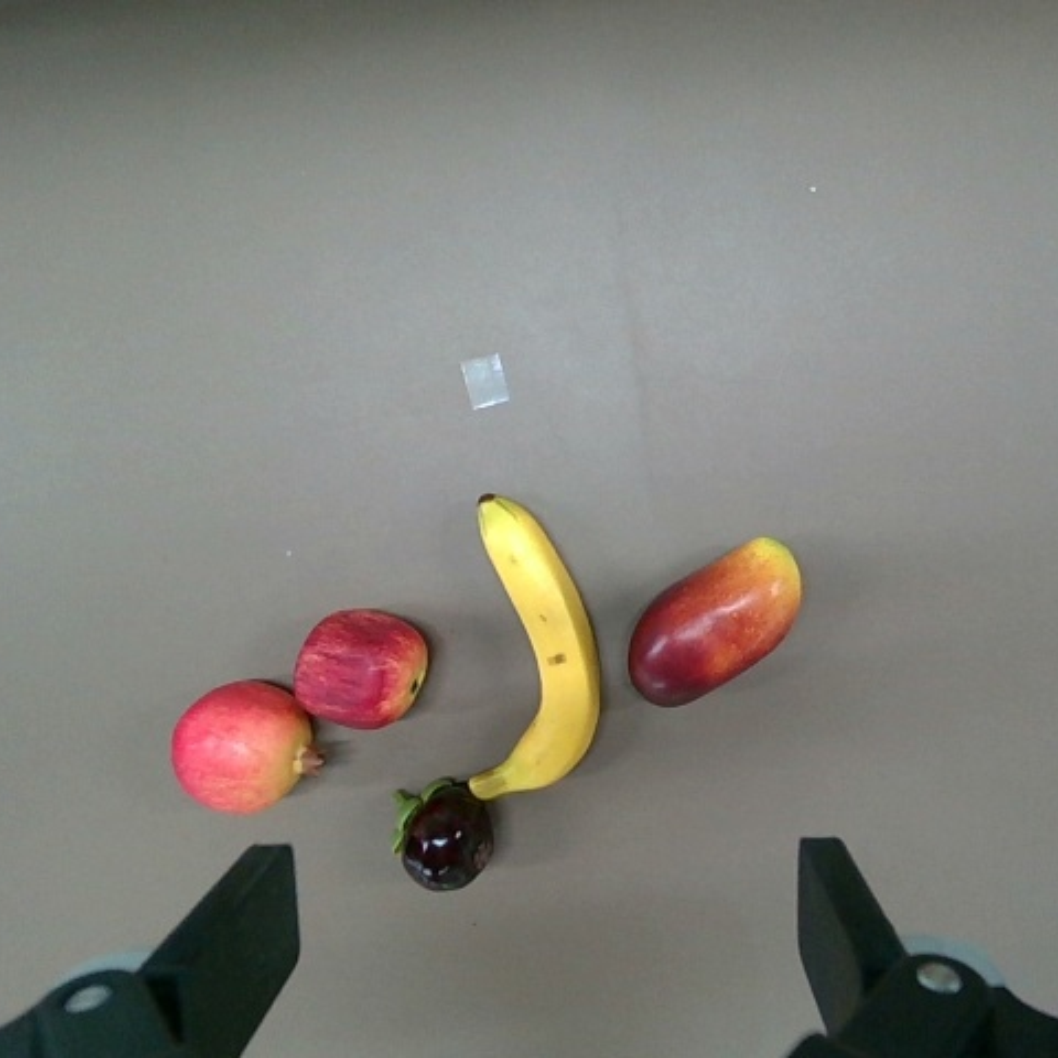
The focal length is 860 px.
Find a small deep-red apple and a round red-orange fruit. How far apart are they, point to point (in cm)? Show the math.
Small deep-red apple: pixel (362, 666), depth ≈ 48.9 cm
Round red-orange fruit: pixel (241, 746), depth ≈ 49.2 cm
Gap in the image plane ≈ 8.5 cm
Depth gap = 49.2 - 48.9 = 0.3 cm
Total distance = sqrt(gap in the image plane^2 + depth gap^2) = sqrt(8.5^2 + 0.3^2) = 8.5 cm
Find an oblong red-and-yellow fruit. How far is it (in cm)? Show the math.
Location: (717, 622)
Opposite edges: (631, 675), (801, 573)
Size in pixels = sqrt((801 - 631)^2 + (675 - 573)^2) = 198 px
Physical size ≈ 11.7 cm
Distance = focal length * physical size / size in pixels = 860 * 11.7 / 198 = 50.8 cm
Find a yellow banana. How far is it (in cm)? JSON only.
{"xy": [549, 655], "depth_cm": 51.2}
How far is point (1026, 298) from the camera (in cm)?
52.1
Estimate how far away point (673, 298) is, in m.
0.523
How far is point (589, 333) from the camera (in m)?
0.526
